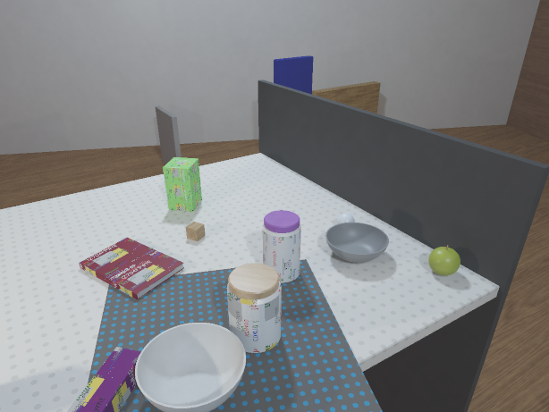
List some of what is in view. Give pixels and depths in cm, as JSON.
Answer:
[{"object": "book", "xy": [131, 267], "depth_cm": 86.7}, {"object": "bowl", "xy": [190, 368], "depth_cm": 64.1}]

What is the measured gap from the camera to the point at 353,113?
107.5cm

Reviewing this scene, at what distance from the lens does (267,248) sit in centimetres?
81.2

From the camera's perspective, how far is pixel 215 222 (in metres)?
1.07

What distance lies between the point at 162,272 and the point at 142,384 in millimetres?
311

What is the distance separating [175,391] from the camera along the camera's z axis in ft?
1.98

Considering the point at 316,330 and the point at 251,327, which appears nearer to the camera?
the point at 251,327

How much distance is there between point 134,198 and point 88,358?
0.60 m

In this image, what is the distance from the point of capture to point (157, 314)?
0.76 m

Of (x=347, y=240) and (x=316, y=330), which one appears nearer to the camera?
(x=316, y=330)

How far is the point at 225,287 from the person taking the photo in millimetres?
831

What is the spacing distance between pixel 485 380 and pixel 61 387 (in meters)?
1.54

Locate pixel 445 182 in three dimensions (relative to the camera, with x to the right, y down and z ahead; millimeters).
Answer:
(359, -48, 890)

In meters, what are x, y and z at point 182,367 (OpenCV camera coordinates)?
(-0.143, 0.253, 0.641)

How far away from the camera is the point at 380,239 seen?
3.099 feet

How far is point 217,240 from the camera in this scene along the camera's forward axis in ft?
3.25

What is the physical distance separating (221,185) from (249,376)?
734 millimetres
